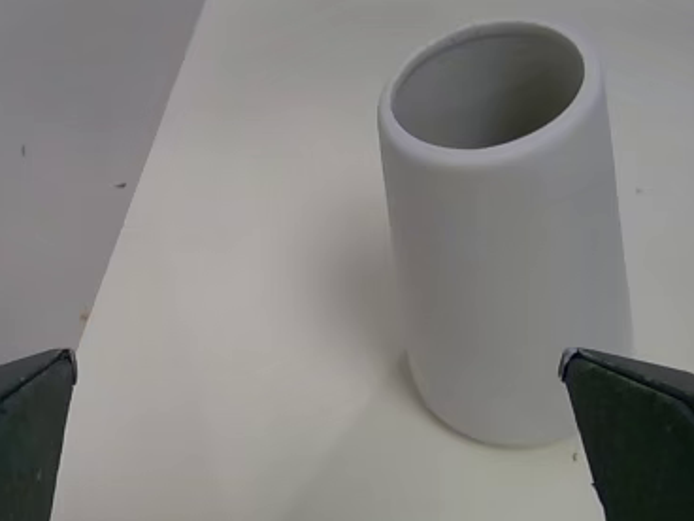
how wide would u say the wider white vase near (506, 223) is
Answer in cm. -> 6.5
